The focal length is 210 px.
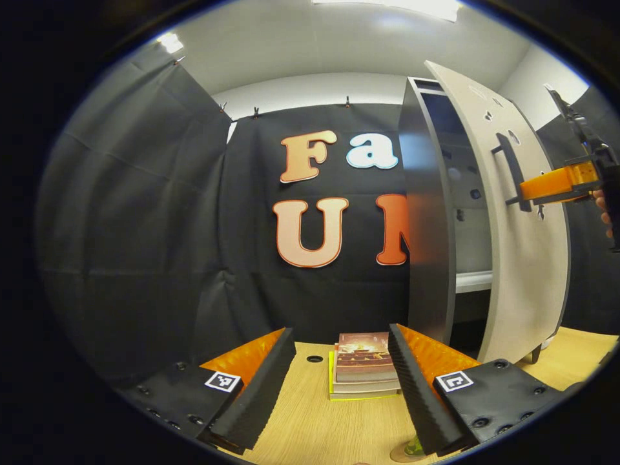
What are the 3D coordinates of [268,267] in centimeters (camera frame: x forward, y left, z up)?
(74.1, 15.6, -14.5)

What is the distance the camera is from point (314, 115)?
2.545 feet

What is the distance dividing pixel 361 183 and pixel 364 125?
1.003ft

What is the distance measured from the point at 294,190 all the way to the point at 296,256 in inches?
10.90

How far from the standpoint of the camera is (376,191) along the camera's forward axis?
0.662m

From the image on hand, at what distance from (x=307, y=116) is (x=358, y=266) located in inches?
29.19

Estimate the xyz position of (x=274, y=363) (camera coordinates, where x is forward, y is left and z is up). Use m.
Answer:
(0.079, 0.020, -0.071)

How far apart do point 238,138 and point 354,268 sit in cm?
80.2

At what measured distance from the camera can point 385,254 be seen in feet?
2.047

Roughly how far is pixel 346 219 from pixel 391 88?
90.1cm

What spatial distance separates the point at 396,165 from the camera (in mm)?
655

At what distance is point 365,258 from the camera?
25.40 inches

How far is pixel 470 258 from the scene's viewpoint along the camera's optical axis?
475 mm

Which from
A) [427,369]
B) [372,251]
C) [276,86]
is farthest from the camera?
[276,86]

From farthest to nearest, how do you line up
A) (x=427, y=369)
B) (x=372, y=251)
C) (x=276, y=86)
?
(x=276, y=86)
(x=372, y=251)
(x=427, y=369)

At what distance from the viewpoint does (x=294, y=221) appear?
2.384 feet

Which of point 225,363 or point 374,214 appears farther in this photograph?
point 374,214

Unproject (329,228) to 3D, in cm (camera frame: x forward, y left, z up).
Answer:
(68.9, -6.6, 1.4)

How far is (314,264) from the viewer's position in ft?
2.260

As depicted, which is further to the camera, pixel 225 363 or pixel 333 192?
pixel 333 192

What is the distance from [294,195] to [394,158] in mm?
395

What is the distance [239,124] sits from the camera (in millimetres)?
820
